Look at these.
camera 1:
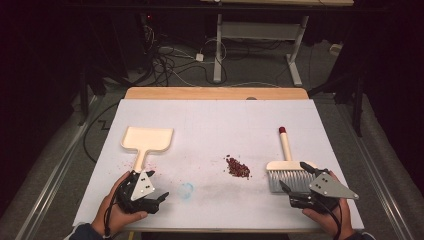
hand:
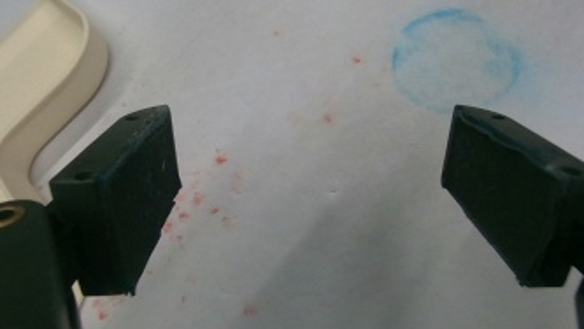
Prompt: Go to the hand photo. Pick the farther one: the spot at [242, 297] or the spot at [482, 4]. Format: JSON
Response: {"estimate": "spot at [482, 4]"}

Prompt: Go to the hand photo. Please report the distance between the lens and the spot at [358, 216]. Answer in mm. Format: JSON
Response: {"estimate_mm": 129}

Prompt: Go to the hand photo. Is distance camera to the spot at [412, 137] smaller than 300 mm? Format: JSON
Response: {"estimate": true}

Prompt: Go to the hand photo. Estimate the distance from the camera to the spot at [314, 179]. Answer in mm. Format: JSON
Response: {"estimate_mm": 139}

